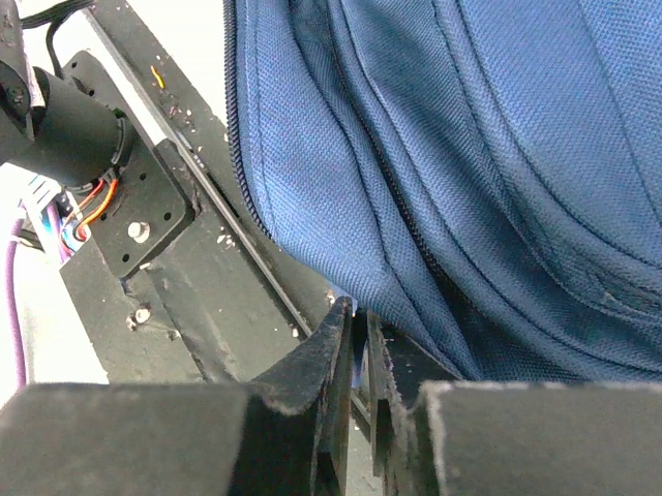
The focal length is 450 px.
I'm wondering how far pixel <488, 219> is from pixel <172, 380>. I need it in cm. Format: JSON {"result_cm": 22.4}
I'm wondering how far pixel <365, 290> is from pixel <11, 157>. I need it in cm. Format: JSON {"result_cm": 24.9}
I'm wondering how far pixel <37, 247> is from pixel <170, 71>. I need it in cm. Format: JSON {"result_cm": 16.7}
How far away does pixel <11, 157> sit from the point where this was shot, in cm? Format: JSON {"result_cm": 26.4}
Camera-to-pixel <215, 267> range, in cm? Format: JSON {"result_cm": 28.1}
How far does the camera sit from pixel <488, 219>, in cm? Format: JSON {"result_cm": 11.2}
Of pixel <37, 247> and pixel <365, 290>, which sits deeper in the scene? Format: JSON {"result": "pixel <37, 247>"}
